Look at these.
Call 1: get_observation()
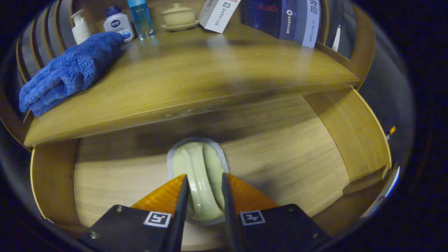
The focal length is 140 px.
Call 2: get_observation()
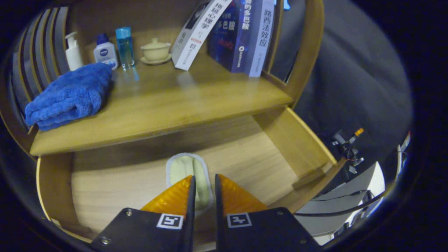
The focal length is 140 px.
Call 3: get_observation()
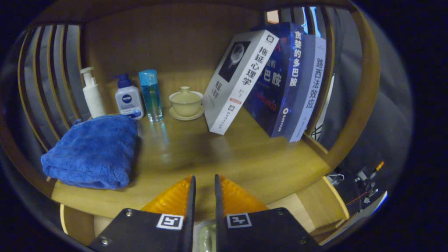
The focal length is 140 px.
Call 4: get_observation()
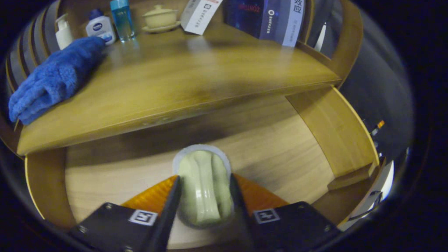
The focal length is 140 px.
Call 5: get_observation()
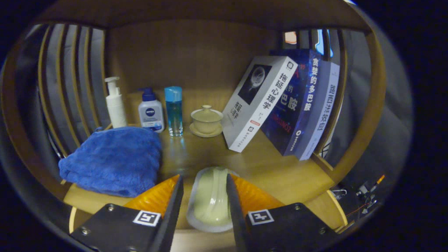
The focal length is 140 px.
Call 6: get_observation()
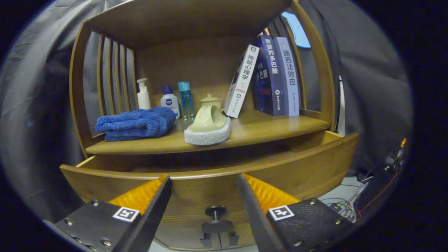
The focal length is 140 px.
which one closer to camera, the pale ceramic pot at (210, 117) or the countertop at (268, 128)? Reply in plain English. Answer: the pale ceramic pot
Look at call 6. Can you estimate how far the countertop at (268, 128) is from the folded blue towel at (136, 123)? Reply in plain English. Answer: approx 25.8 centimetres
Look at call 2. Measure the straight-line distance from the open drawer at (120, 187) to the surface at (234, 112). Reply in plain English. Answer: Just about 25.4 centimetres.
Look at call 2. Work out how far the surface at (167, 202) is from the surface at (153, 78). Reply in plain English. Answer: Approximately 27.2 centimetres.
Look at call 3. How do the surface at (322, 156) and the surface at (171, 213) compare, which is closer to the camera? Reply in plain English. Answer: Pretty sure it's the surface at (171, 213).
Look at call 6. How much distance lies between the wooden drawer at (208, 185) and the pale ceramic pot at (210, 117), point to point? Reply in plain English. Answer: Looks like 11.7 centimetres.
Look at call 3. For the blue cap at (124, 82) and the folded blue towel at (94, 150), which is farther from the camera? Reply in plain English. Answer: The blue cap is the more distant one.
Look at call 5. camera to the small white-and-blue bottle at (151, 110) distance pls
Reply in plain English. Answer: It's 32.4 centimetres away.
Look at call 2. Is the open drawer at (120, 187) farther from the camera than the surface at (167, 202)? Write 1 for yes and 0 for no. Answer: 1
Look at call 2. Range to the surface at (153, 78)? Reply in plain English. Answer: That's 26.0 centimetres.
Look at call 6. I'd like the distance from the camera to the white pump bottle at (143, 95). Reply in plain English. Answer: The depth is 43.4 centimetres.
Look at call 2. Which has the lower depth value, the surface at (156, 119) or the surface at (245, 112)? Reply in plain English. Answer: Closer: the surface at (156, 119)
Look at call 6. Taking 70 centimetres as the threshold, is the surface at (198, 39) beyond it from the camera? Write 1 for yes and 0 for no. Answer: 0
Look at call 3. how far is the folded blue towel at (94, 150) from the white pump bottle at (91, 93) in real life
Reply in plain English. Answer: Close to 19.3 centimetres.
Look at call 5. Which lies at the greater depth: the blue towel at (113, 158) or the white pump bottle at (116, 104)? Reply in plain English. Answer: I think the white pump bottle.
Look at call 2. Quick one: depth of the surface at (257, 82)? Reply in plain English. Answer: It's roughly 30.3 centimetres from the lens.
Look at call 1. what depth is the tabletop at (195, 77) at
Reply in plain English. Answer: The tabletop at (195, 77) sits about 10.8 centimetres away.
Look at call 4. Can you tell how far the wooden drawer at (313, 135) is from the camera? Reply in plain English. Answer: 23.2 centimetres or so.
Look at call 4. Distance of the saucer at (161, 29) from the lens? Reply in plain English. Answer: 20.3 centimetres, roughly.
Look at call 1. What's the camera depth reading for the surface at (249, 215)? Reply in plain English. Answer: Depth: 6.6 centimetres.
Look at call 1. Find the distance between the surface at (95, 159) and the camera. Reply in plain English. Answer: 16.7 centimetres.
